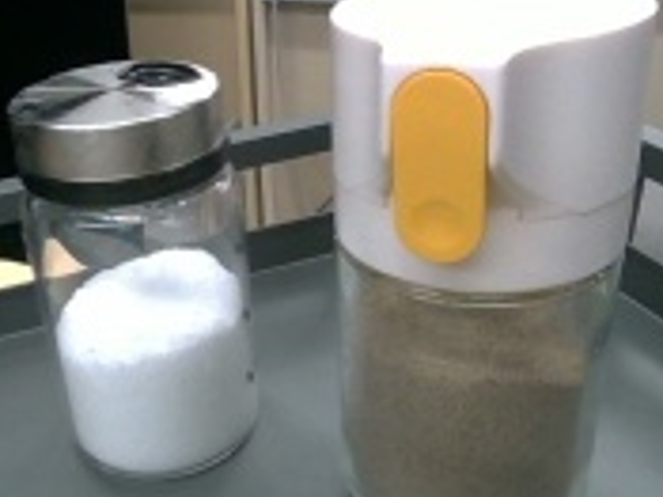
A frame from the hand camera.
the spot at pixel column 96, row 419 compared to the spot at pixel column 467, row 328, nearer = spot at pixel column 467, row 328
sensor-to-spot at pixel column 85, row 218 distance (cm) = 21.0
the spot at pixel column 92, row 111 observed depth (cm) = 21.1
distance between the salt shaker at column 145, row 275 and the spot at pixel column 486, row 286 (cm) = 9.1
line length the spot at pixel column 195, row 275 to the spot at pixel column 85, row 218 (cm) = 3.4
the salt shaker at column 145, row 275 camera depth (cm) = 21.7
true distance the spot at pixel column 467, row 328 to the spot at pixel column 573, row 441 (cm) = 4.8
